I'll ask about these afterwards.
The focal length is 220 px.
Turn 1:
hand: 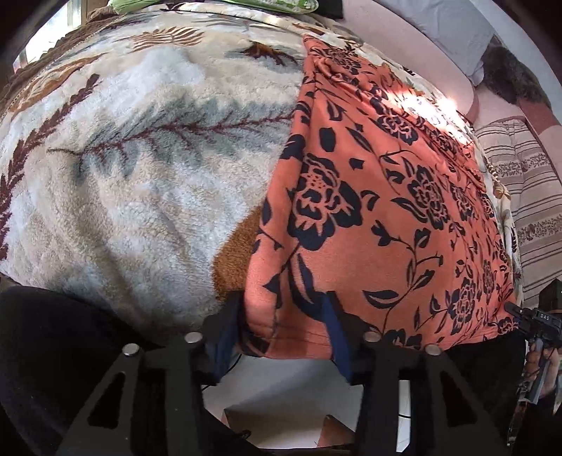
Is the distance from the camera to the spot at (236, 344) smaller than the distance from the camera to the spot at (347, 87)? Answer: Yes
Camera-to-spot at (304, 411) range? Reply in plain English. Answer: About 0.448m from the camera.
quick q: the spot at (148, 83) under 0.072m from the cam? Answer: No
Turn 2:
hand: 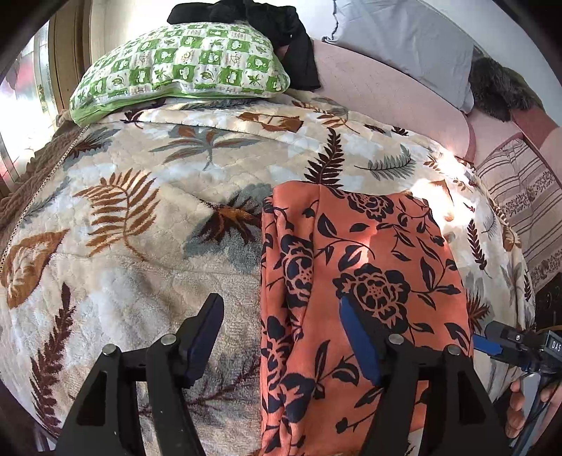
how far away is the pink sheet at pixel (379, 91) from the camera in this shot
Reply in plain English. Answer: The camera is 0.446m from the pink sheet at pixel (379, 91).
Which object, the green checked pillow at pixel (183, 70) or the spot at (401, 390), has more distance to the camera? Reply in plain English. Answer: It would be the green checked pillow at pixel (183, 70).
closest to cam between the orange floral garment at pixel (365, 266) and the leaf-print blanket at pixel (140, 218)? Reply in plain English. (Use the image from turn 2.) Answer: That would be the orange floral garment.
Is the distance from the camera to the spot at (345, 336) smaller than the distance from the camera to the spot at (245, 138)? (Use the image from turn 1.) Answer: Yes
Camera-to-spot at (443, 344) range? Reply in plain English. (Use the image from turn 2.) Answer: Estimated at 0.145m.
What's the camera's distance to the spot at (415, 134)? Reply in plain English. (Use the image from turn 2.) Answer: Roughly 0.495m from the viewpoint.
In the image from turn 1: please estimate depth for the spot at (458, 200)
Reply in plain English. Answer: The depth is 0.214m.
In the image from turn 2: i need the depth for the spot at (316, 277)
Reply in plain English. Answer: The depth is 0.165m.
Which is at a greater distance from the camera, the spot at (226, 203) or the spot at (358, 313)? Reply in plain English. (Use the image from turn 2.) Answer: The spot at (226, 203) is further away.
